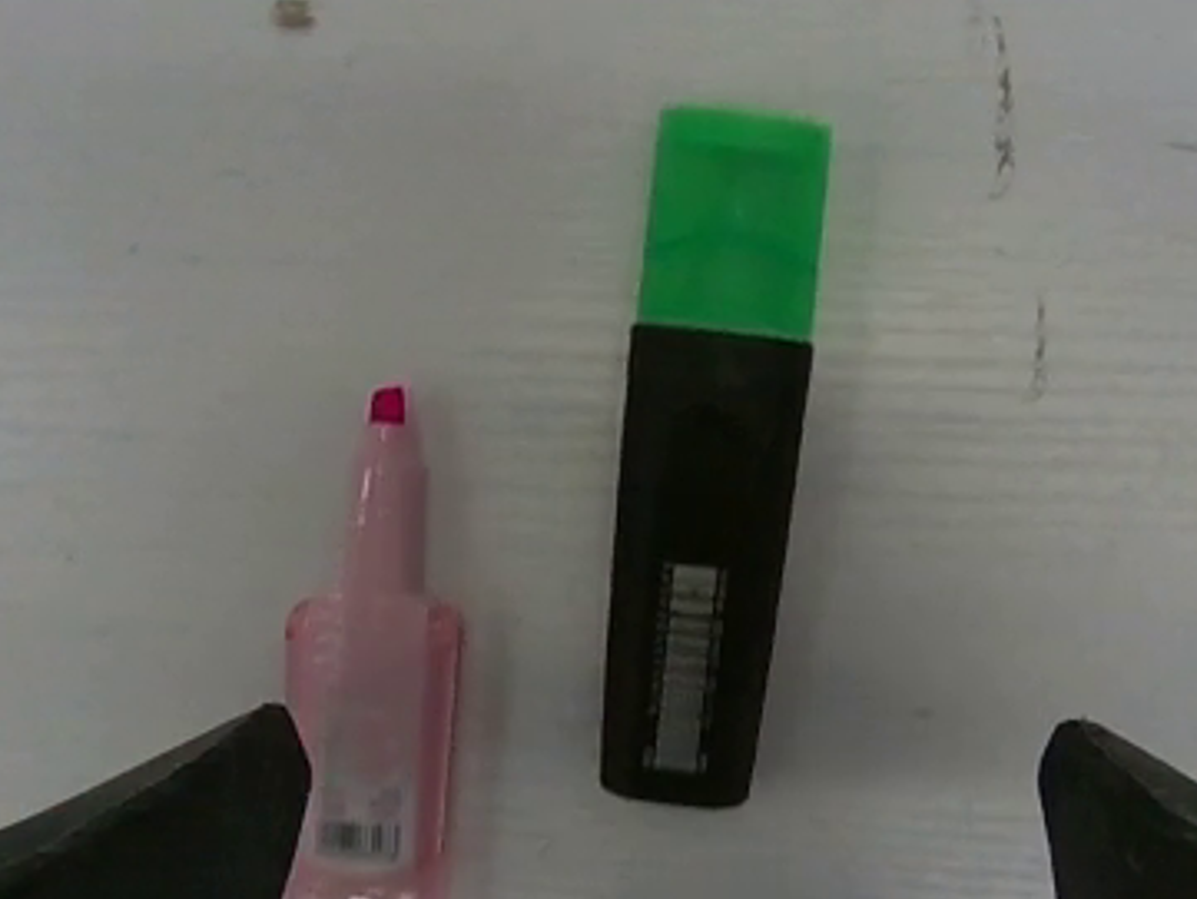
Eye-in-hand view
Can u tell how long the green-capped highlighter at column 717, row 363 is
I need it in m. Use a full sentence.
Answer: The overall length of the green-capped highlighter at column 717, row 363 works out to 0.104 m.
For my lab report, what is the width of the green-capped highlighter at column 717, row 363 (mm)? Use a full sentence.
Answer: Width-wise, the green-capped highlighter at column 717, row 363 comes in at 26 mm.
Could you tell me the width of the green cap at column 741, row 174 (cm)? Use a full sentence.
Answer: From the image, the width of the green cap at column 741, row 174 is estimated at 2.5 cm.
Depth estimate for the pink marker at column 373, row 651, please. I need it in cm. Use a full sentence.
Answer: In camera coordinates, the pink marker at column 373, row 651 has a depth of 20.0 cm.
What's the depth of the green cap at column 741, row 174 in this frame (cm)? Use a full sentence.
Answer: Relative to the camera, the green cap at column 741, row 174 sits at a depth of 18.8 cm.
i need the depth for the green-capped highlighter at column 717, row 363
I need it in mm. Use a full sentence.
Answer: The estimated depth of the green-capped highlighter at column 717, row 363 from the camera is 190 mm.
